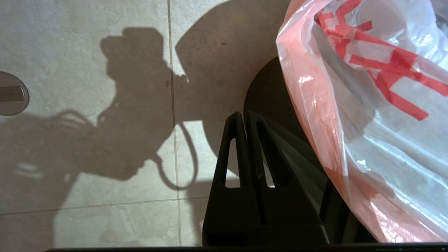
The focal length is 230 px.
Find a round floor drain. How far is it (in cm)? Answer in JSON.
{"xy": [14, 96], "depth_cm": 30.6}
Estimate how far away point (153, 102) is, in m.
0.338
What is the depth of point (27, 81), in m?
0.303
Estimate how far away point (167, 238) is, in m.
0.404
